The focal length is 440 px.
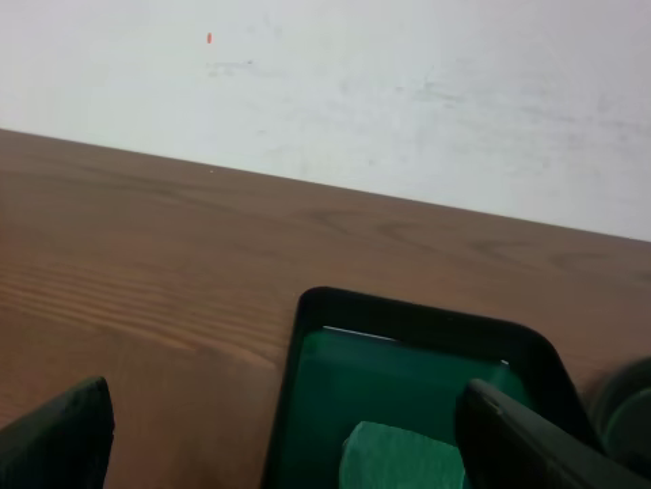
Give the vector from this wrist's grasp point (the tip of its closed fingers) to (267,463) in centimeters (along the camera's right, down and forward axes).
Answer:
(-2.3, 8.9, 14.9)

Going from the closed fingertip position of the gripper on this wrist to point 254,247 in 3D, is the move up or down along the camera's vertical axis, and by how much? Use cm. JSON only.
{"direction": "up", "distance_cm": 3.1}

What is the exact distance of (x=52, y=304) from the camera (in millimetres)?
329

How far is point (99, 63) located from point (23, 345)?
16.39 inches

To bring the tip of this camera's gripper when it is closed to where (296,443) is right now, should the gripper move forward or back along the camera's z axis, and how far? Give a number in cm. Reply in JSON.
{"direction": "forward", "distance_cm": 17.3}

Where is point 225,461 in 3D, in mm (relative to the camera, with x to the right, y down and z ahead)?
(-58, 126, 250)

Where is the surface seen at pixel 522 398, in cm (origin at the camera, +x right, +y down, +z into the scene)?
(14.3, 11.2, 33.3)

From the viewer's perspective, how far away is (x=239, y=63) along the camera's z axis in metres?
0.540

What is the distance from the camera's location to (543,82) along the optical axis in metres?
0.530

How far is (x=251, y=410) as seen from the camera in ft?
0.928

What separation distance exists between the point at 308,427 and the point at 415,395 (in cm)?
8.4

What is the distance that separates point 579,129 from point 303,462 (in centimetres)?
50.8

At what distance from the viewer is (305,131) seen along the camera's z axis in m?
0.577

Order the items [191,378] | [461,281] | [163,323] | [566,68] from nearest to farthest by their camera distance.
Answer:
[191,378], [163,323], [461,281], [566,68]

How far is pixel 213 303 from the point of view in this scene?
36.5cm

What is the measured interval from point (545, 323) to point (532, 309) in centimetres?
2.0

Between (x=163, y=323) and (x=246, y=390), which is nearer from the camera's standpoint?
(x=246, y=390)

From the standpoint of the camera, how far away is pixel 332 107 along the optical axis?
0.559 metres

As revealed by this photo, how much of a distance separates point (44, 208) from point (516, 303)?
19.48 inches

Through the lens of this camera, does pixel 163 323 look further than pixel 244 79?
No

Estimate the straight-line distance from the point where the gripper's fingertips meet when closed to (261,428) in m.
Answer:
0.198

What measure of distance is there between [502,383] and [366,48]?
389 mm

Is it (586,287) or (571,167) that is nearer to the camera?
(586,287)

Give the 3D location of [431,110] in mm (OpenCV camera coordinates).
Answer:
(129, -164, 553)

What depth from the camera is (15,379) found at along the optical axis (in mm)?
266

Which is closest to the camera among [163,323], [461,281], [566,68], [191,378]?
[191,378]

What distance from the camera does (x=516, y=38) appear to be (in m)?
0.509
